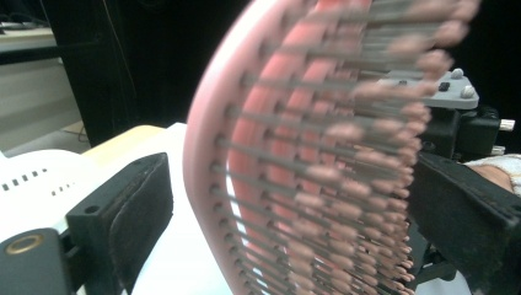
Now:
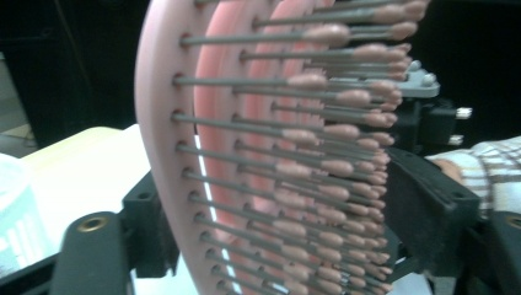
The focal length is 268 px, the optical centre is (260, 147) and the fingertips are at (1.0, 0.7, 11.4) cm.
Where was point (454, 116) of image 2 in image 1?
[497, 126]
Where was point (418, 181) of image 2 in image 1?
[467, 191]
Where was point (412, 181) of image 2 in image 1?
[459, 191]
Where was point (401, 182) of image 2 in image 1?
[441, 191]
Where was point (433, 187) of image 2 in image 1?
[486, 199]
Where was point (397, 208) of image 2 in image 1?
[437, 217]
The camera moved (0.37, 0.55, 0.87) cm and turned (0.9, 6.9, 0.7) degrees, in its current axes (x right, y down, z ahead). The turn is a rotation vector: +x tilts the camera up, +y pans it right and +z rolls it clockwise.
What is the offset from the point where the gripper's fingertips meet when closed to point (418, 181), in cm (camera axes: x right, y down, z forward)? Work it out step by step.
In image 1: (467, 191)
Lens distortion: small, but the parallax is too slight for a reliable depth
Depth ≈ 8.1 cm
Right of the camera = (x − centre x) × depth / focal length = (418 − 260) × 8.1 / 268 = 4.8 cm
Down from the camera = (y − centre y) × depth / focal length = (181 − 147) × 8.1 / 268 = 1.0 cm
From the fingertips = (right, down, depth) − fingertips = (4.8, 1.0, 8.1) − (1.0, 0.7, 11.4) = (3.8, 0.3, -3.3) cm
Between the fingers? maybe
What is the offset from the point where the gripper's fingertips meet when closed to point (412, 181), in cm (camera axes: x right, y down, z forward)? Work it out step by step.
In image 1: (459, 191)
Lens distortion: small
With the camera's turn undone = (459, 191) rotated by (-0.9, -6.9, -0.7) degrees = (414, 190)
Disparity in y = 190 − 181 = 9 px, too small to triangulate
Depth ≈ 8.3 cm
Right of the camera = (x − centre x) × depth / focal length = (412 − 260) × 8.3 / 268 = 4.7 cm
Down from the camera = (y − centre y) × depth / focal length = (181 − 147) × 8.3 / 268 = 1.1 cm
From the fingertips = (right, down, depth) − fingertips = (4.7, 1.1, 8.3) − (1.0, 0.7, 11.4) = (3.7, 0.4, -3.1) cm
Between the fingers? maybe
